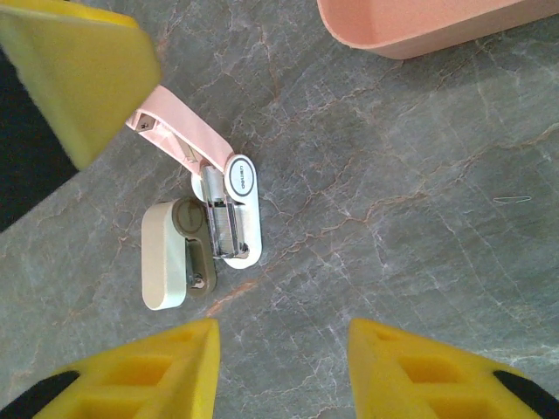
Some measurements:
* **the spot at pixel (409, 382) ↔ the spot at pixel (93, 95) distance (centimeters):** 9.2
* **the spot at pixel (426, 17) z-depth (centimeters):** 14.1
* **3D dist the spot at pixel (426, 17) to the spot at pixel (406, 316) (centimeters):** 13.3
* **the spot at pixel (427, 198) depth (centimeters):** 15.0
